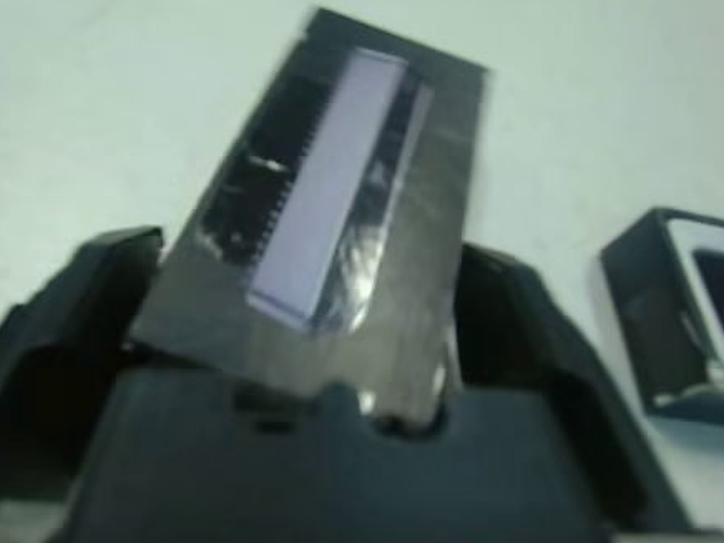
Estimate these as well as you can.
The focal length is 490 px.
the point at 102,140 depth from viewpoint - 5.2 inches
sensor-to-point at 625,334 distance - 5.4 inches
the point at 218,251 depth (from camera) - 3.5 inches
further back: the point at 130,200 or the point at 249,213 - the point at 130,200
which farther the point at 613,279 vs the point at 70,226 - the point at 613,279
